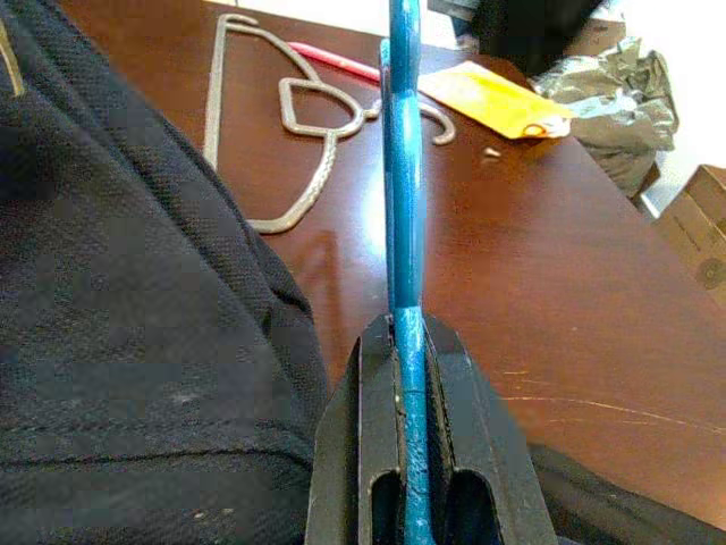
What's the distance to the surface at [264, 463] from the camera position? 0.09 metres.
What's the distance to the surface at [288, 122] from the camera position? 0.32 metres.
What's the distance to the surface at [431, 511] from the camera position? 0.07 metres.
What's the distance to the surface at [706, 241] from the camera position? 1.22 metres.
What's the distance to the surface at [65, 403] from the camera position? 0.09 metres.
What's the distance to the surface at [77, 351] from the camera position? 0.09 metres.
Tell me the distance from the viewpoint to the surface at [661, 352]. 0.26 metres.
